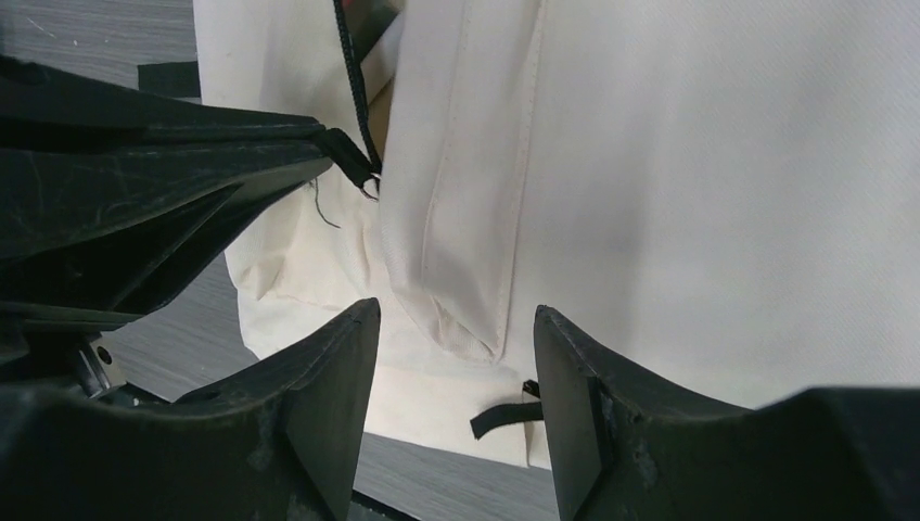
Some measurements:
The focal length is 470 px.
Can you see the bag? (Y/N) Y
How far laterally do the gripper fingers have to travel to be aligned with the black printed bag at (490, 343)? I can't see the black printed bag here.
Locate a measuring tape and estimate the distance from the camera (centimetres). No measuring tape in view, so I can't say.
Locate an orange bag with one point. There isn't an orange bag in this view.
